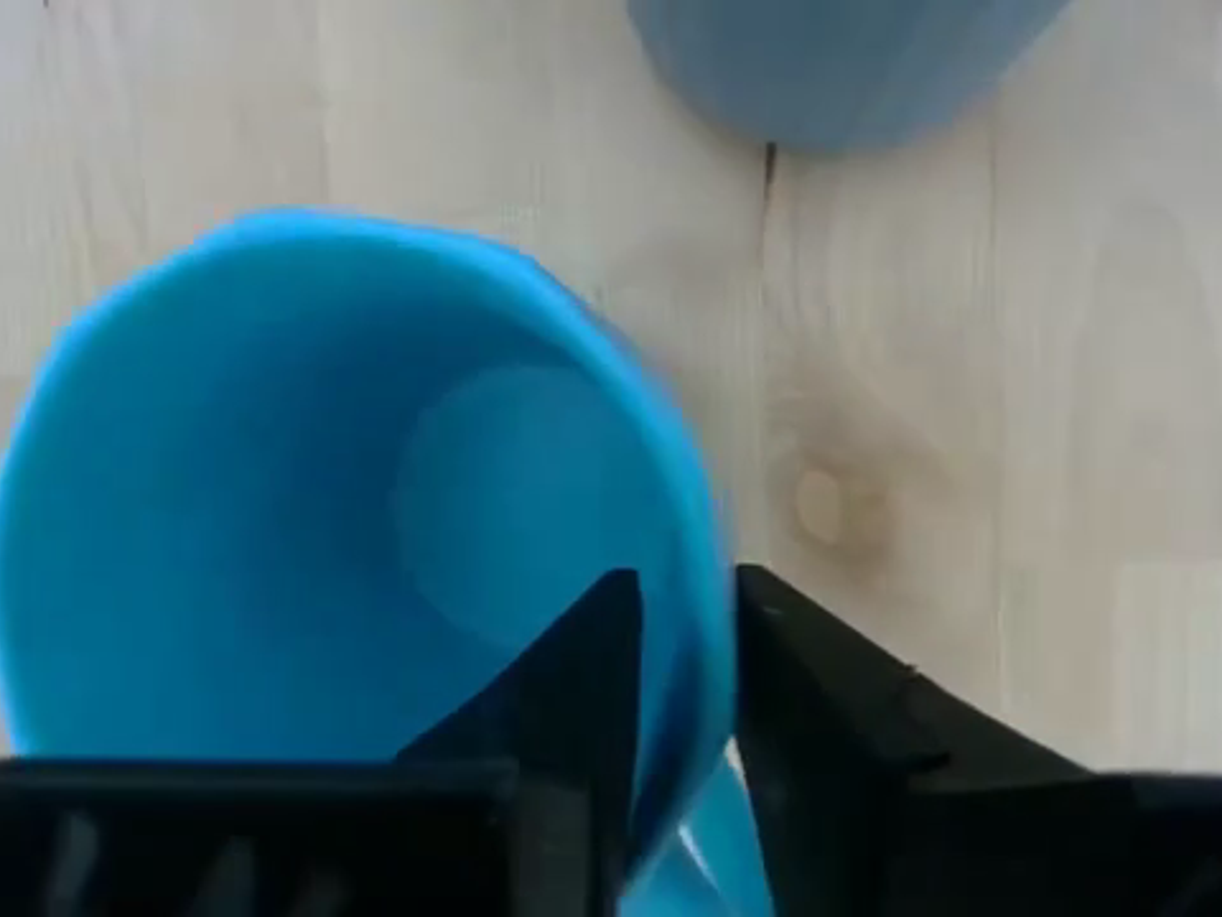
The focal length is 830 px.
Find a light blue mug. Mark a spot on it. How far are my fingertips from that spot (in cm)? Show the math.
Where the fingertips would meet: at (684, 611), depth: about 11.0 cm
Light blue mug: at (350, 449), depth: about 15.1 cm
Forward = object depth - fingertip depth = 15.1 - 11.0 = 4.1 cm
Right of the fingertips: about -5.7 cm
Down from the fingertips: about -2.2 cm
Total distance = sqrt(forward^2 + right^2 + down^2) = sqrt(4.1^2 + (-5.7)^2 + (-2.2)^2) = 7.4 cm
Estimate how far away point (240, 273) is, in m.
0.09
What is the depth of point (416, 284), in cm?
11.0
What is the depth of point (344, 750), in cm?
13.2
